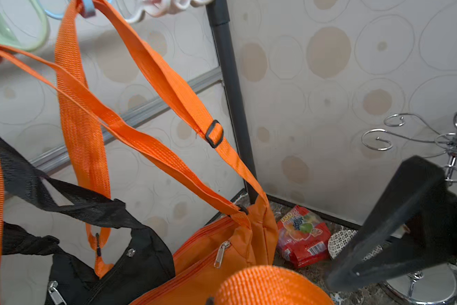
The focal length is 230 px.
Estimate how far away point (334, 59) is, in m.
0.556
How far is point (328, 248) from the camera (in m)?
0.567
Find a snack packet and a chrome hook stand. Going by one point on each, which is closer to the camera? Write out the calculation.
Snack packet: at (302, 236), depth ≈ 63.5 cm
Chrome hook stand: at (454, 142), depth ≈ 35.3 cm
Compare the depths: 35.3 < 63.5
Answer: chrome hook stand
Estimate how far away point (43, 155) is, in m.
0.478
